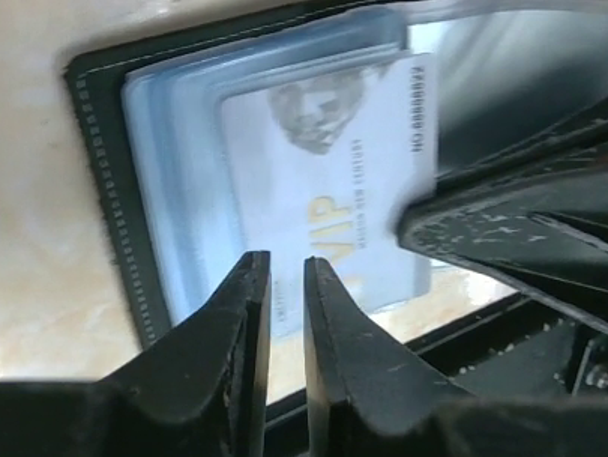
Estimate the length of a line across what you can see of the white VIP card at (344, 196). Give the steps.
Physical size ≈ 5.6 cm
Endpoints: (241, 218), (435, 177)
Size in pixels = √((435 − 241)² + (218 − 177)²) = 198 px
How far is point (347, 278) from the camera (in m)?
0.19
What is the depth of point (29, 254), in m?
0.16
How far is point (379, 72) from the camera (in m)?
0.16
